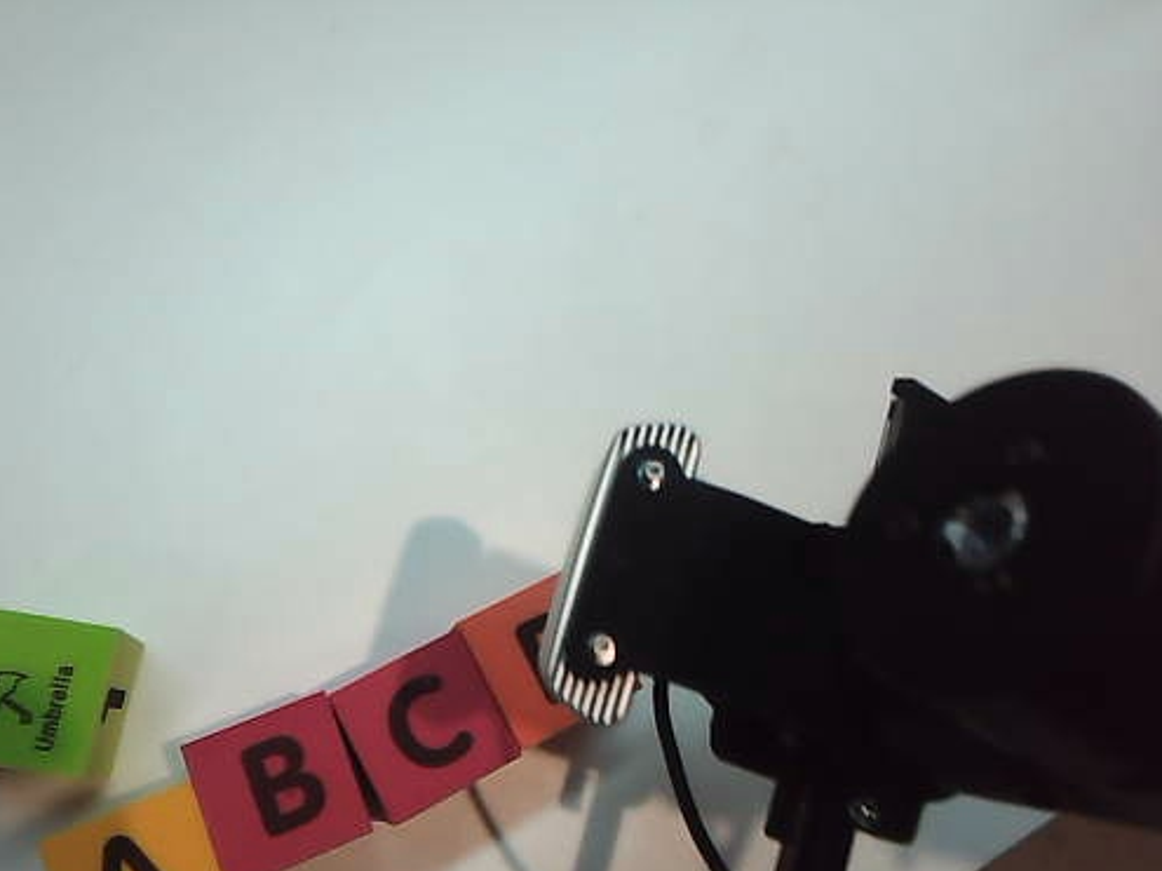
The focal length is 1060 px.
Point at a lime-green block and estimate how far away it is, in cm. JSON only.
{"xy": [36, 686], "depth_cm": 35.4}
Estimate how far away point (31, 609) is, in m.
0.408
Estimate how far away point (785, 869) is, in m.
0.282
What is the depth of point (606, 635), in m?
0.262
